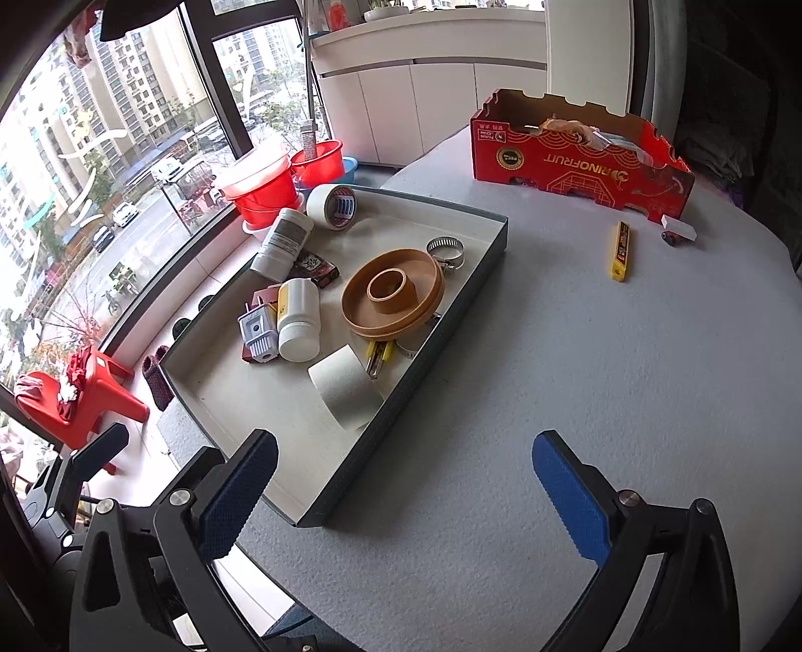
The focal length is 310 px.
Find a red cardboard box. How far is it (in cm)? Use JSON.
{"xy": [508, 143], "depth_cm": 29.6}
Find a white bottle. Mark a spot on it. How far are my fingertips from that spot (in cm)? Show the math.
Where the fingertips would meet: pixel (407, 427), depth ≈ 12.9 cm
White bottle: pixel (299, 295), depth ≈ 22.6 cm
Forward = object depth - fingertip depth = 22.6 - 12.9 = 9.7 cm
Right of the fingertips ≈ -8.2 cm
Down from the fingertips ≈ -7.3 cm
Total distance = √(forward² + right² + down²) = √(9.7² + (-8.2)² + (-7.3)²) = 14.6 cm
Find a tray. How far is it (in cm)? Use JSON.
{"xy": [232, 397], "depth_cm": 22.7}
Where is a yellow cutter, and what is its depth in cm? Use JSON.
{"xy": [622, 231], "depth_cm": 26.2}
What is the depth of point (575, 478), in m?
0.074
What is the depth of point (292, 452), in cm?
19.7
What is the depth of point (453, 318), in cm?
21.7
